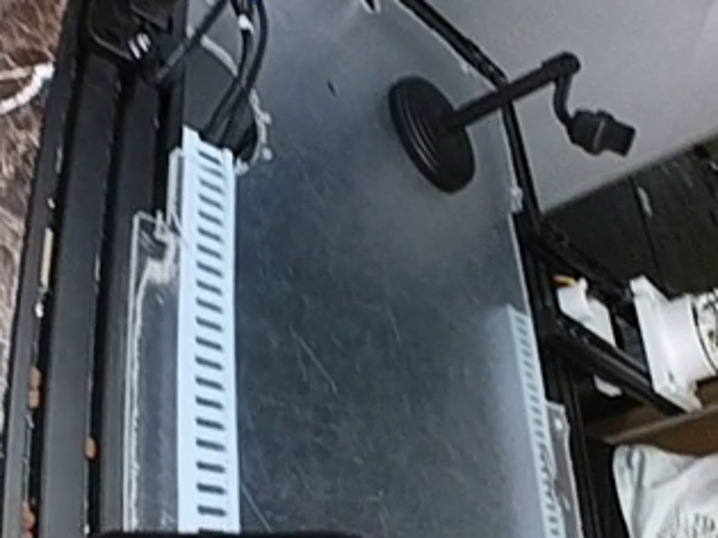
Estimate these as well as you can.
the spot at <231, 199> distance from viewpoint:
456mm
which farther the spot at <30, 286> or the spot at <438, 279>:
the spot at <438, 279>
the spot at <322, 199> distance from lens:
533mm
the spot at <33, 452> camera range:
304mm
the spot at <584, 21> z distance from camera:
1051mm
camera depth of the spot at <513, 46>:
1063mm
